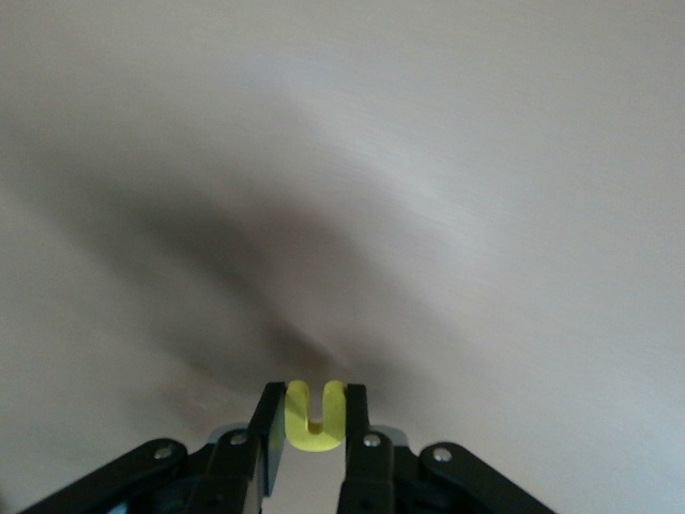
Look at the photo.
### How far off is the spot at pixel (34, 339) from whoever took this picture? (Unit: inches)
6 in

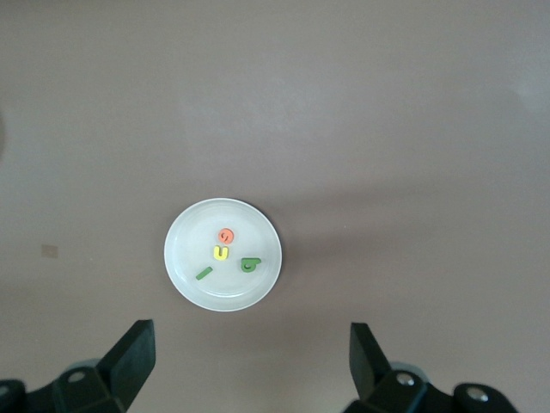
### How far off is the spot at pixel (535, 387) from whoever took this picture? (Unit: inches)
24 in

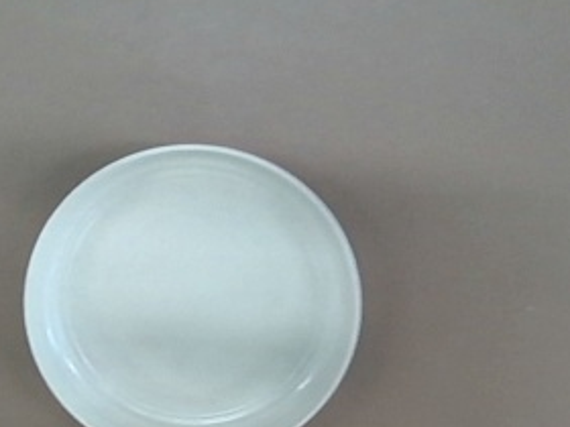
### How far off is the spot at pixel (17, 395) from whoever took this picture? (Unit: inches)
19 in

